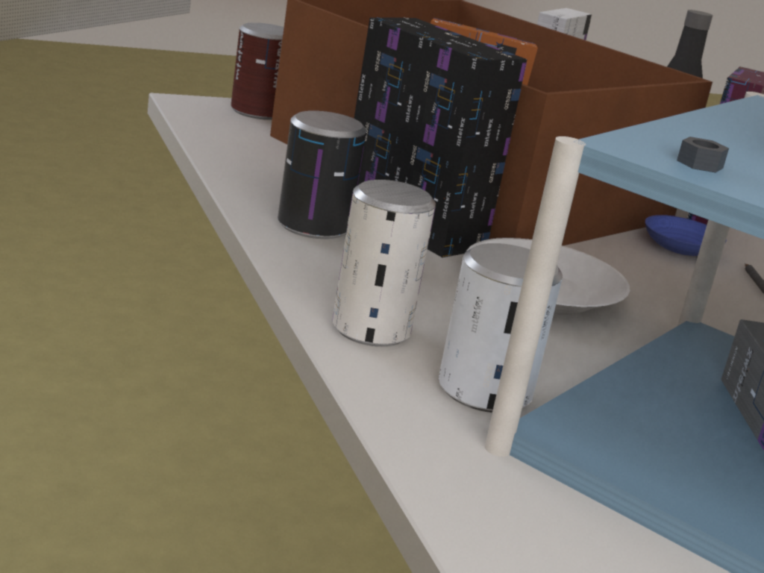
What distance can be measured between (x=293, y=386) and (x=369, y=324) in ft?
6.172

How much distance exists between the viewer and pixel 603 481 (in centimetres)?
75.2

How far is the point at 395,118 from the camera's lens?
1142 millimetres

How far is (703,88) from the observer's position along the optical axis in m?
1.279

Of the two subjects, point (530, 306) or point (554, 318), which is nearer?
point (530, 306)

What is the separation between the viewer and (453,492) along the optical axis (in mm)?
740

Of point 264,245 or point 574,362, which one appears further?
point 264,245

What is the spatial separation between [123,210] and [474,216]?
2.677 metres

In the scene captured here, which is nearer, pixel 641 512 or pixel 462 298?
pixel 641 512

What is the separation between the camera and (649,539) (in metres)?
0.728

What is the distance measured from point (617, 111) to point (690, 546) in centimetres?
57.5

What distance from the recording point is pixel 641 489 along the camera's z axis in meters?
0.749

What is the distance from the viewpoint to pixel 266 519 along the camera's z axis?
7.394 ft

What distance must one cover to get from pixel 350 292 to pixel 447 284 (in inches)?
7.03

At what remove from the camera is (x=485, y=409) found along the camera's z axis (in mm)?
842

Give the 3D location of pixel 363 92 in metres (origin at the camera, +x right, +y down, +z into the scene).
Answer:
(-0.019, -0.200, 1.173)

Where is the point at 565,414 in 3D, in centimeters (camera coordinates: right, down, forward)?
(13.3, 9.3, 82.7)
